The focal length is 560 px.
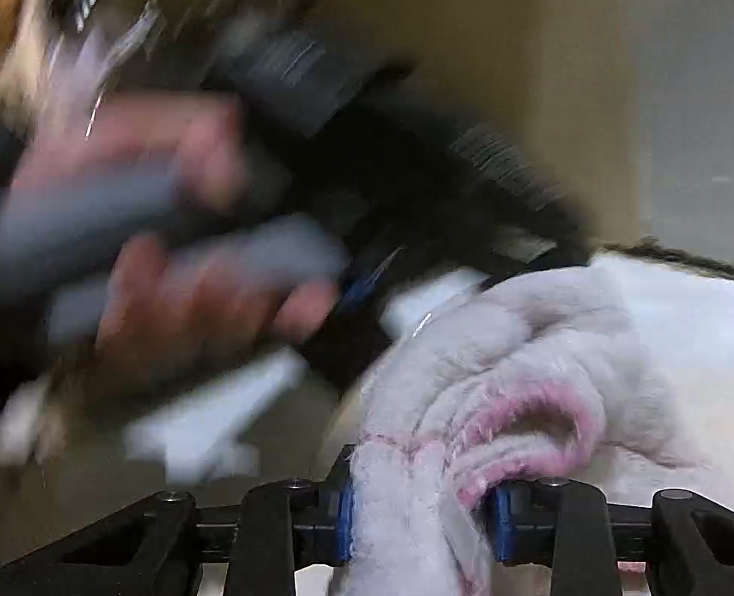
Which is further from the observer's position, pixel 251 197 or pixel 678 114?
pixel 678 114

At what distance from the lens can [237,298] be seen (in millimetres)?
170

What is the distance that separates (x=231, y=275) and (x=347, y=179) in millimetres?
45

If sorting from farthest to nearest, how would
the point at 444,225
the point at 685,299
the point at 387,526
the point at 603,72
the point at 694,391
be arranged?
the point at 603,72
the point at 685,299
the point at 694,391
the point at 444,225
the point at 387,526

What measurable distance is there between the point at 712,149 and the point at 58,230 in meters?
0.463

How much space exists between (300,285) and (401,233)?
0.035 meters

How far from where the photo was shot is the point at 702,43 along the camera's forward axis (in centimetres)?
36.7

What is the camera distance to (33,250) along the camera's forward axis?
5.62 inches

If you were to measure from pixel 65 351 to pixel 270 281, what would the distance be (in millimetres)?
69

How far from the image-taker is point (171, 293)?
6.38 inches

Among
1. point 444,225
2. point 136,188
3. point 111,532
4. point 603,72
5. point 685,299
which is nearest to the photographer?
point 111,532

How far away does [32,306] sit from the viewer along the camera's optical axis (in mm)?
148

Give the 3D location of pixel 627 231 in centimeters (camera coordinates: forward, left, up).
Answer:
(49.8, -24.5, 6.5)

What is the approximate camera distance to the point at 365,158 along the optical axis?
0.166 m

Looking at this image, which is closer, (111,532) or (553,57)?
(111,532)

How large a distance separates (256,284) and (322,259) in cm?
2.2

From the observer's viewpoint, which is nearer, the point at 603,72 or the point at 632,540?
the point at 632,540

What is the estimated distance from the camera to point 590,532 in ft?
0.252

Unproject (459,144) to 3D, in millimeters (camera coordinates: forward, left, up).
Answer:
(166, -27, 47)

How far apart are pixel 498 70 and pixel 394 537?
54.3 centimetres

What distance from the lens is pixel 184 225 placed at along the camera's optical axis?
0.522 feet

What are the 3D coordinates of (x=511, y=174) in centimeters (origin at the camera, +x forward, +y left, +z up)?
(17.0, -4.4, 3.9)

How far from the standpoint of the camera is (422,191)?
0.562ft
